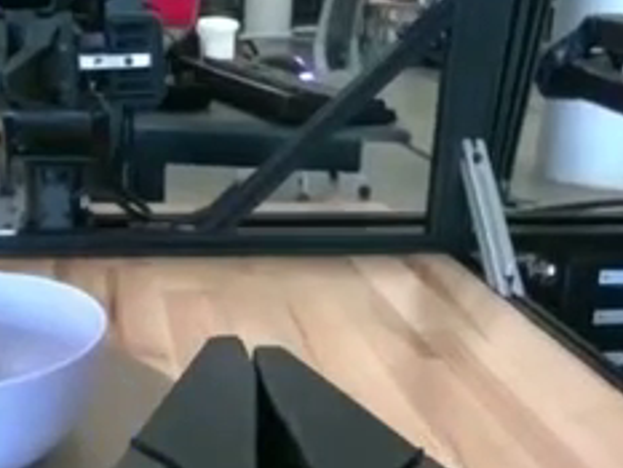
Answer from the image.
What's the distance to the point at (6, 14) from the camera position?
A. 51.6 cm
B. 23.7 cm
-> A
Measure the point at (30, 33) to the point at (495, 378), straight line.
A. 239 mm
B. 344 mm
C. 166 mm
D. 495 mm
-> B
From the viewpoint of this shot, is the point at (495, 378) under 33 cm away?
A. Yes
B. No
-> B
